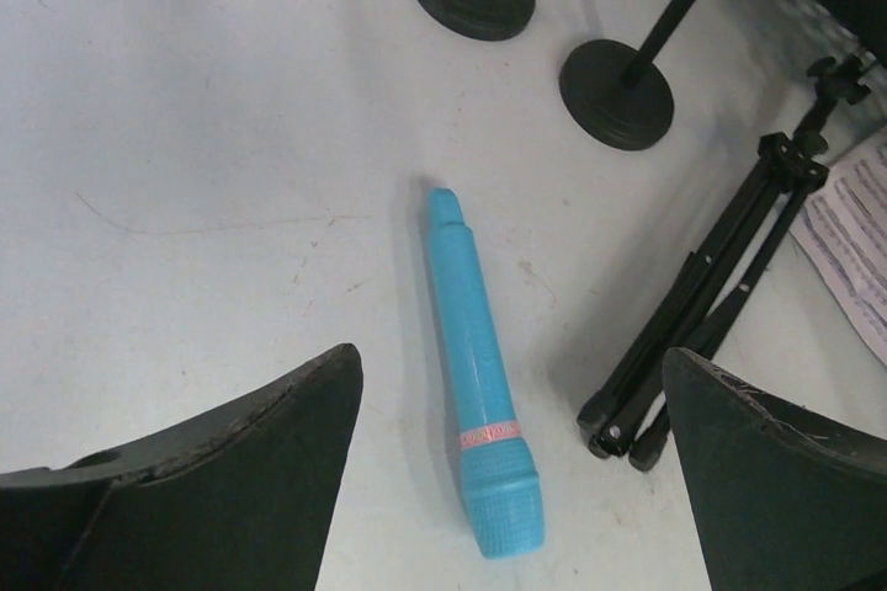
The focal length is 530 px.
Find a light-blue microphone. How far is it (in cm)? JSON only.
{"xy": [499, 474], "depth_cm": 28.9}
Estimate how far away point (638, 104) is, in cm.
46.9
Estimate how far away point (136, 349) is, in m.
0.28
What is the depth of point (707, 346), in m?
0.37
